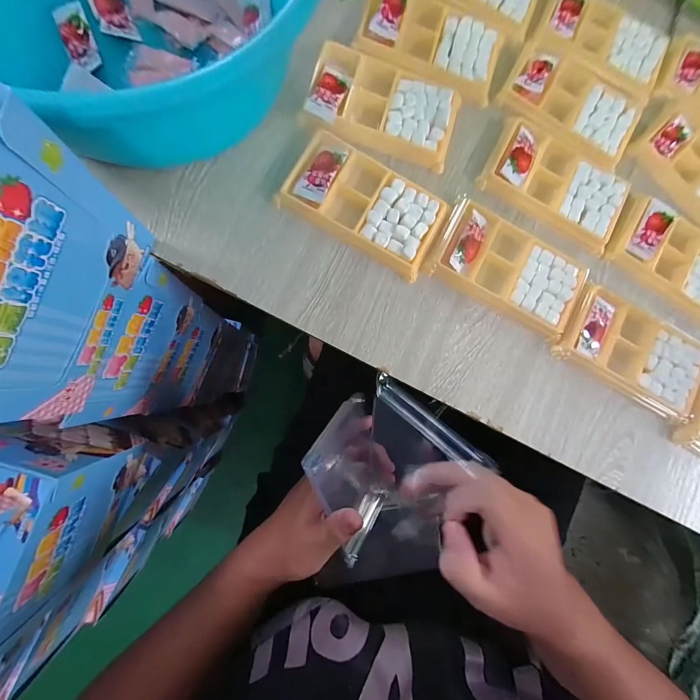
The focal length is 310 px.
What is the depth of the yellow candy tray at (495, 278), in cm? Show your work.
Endpoints: (440, 232), (575, 306)
True span ≈ 13.6 cm
Apparent span = √((575 - 440)² + (306 - 232)²) = 154 px
Distance = focal length × true span / apparent span = 310 × 13.6 / 154 = 27.4 cm
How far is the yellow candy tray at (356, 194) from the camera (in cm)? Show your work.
Endpoints: (295, 163), (432, 244)
True span ≈ 13.4 cm
Apparent span = √((432 - 295)² + (244 - 163)²) = 159 px
Distance = focal length × true span / apparent span = 310 × 13.4 / 159 = 26.1 cm
